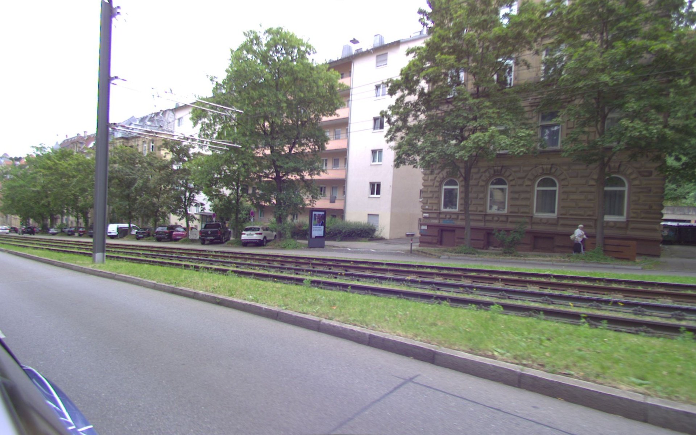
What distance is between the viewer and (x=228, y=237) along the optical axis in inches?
1364

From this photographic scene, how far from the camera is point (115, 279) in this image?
962 cm

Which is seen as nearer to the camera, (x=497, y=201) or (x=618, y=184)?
(x=618, y=184)

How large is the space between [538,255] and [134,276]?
18415 mm

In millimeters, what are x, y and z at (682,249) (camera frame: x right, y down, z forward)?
(20363, 1925, 21707)

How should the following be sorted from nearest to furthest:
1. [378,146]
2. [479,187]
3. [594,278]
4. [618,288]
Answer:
[618,288] < [594,278] < [479,187] < [378,146]

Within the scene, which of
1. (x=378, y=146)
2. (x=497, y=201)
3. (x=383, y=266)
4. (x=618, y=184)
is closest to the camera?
(x=383, y=266)

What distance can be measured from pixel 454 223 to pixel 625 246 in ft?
31.3

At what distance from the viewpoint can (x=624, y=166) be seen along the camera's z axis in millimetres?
17845

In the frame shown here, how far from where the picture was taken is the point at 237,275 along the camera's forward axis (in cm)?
1011

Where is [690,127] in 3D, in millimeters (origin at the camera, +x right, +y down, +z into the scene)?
(12686, -3152, 13212)

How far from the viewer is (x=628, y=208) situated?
17941mm

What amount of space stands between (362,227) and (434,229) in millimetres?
6877

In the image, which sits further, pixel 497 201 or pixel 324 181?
pixel 324 181

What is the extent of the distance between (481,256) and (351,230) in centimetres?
1310

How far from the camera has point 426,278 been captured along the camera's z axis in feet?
32.7

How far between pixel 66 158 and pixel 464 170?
60.8 metres

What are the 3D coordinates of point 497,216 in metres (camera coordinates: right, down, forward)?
(9.36, -0.01, 21.81)

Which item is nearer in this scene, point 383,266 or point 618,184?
point 383,266

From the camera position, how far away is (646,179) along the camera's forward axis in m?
17.4

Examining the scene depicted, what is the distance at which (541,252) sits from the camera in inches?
797

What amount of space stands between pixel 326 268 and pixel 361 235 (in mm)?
17058

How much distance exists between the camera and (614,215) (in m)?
18.3
